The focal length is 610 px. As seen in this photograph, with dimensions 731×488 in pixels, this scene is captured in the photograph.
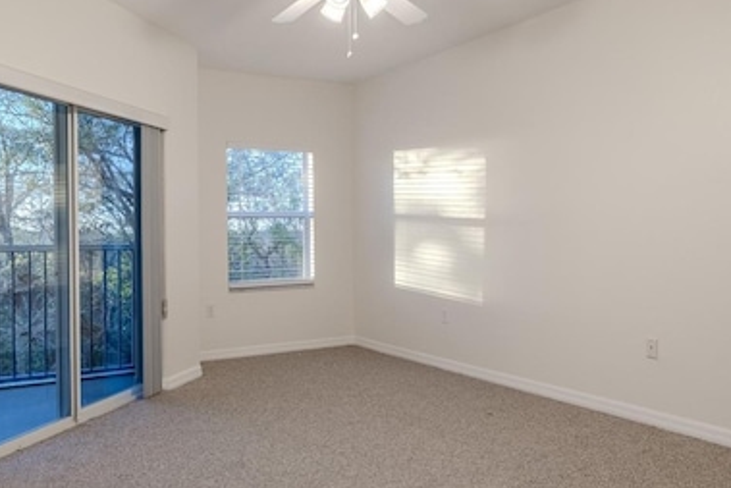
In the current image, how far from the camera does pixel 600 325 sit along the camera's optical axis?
12.4 ft

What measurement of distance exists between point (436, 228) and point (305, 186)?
139cm

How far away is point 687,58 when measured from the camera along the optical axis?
10.9 feet

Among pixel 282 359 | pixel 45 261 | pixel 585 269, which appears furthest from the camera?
pixel 282 359

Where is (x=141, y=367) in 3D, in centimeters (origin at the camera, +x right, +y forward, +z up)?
(-152, 406, -83)

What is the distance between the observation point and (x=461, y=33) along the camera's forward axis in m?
4.38

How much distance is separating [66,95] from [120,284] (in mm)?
1242

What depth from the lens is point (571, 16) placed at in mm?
3842

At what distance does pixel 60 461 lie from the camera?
9.40 ft

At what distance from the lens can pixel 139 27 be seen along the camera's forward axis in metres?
3.86

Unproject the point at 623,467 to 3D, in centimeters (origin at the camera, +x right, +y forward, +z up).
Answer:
(119, 290, -103)

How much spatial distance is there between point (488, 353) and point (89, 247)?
2815 millimetres

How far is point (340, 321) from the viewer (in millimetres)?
5829

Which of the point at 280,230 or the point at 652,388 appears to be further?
the point at 280,230

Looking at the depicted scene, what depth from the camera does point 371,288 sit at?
5651 millimetres

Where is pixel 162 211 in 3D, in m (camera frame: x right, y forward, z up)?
(-1.39, 4.10, 0.22)

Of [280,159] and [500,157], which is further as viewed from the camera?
[280,159]

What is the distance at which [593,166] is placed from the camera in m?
3.79

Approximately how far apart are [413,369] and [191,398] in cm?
176

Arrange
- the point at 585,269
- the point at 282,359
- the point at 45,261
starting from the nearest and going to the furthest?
1. the point at 45,261
2. the point at 585,269
3. the point at 282,359

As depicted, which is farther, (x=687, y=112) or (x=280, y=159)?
(x=280, y=159)

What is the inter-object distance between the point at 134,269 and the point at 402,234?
2.27 meters

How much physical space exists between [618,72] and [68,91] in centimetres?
311
